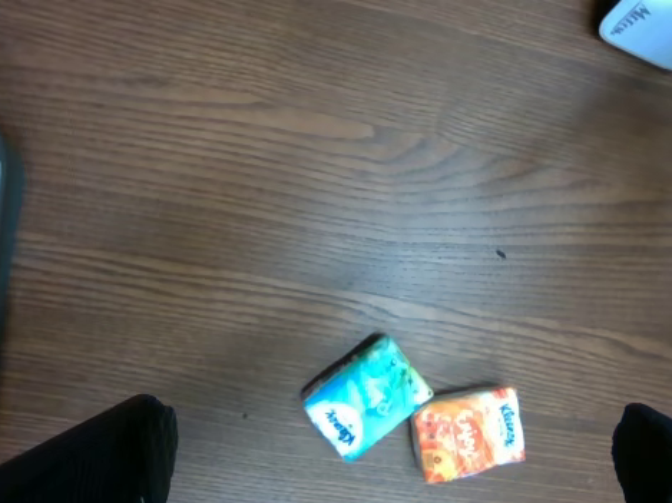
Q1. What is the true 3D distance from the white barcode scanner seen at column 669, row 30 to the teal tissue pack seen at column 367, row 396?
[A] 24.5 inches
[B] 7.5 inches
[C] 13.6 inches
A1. [C] 13.6 inches

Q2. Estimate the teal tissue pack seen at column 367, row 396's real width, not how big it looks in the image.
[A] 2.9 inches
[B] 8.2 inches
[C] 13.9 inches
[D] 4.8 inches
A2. [A] 2.9 inches

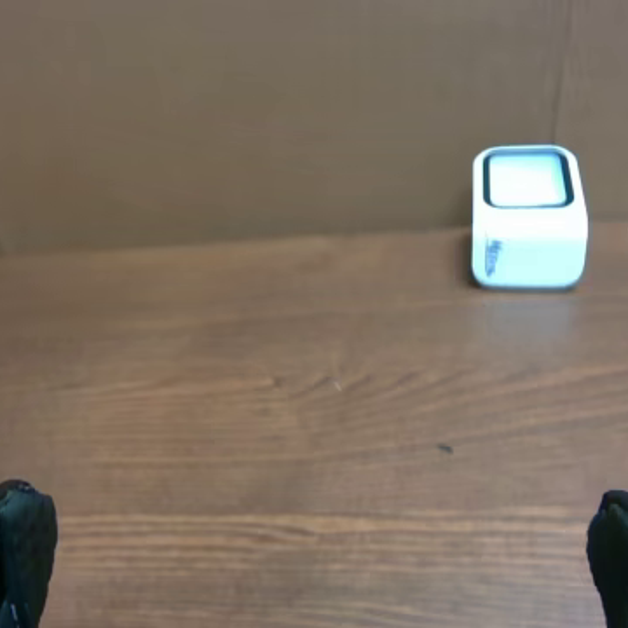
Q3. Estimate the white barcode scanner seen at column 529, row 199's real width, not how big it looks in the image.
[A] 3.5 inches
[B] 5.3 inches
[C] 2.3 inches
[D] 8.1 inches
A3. [A] 3.5 inches

